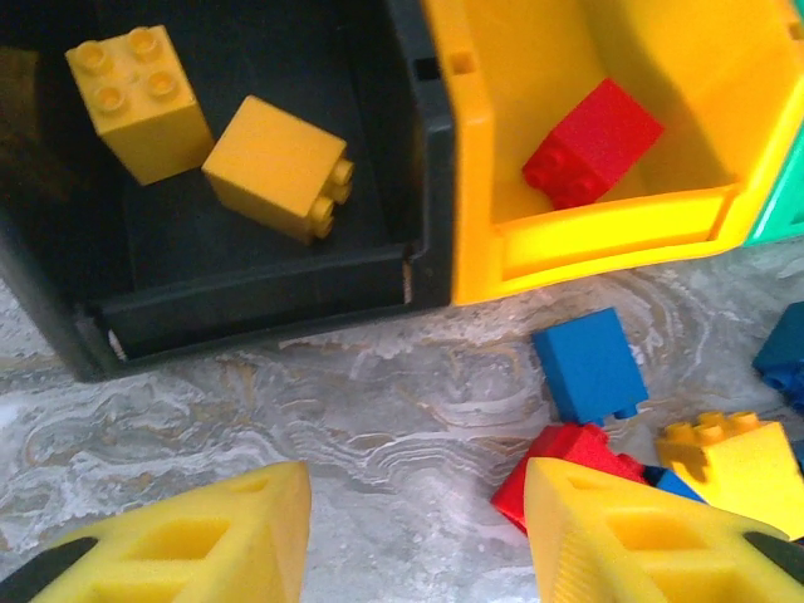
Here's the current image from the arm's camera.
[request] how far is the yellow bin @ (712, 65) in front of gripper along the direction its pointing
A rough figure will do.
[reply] 13 cm
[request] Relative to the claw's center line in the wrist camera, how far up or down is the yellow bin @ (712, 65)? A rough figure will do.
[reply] 7 cm up
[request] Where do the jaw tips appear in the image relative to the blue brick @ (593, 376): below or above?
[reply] below
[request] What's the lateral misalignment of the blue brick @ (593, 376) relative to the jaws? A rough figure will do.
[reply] 7 cm to the right
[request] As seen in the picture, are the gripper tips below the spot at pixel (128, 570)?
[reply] no
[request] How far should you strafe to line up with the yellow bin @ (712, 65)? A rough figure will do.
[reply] 11 cm to the right
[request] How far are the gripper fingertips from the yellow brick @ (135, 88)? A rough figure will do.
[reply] 15 cm
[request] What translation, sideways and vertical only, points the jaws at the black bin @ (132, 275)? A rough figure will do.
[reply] 10 cm to the left, 0 cm up
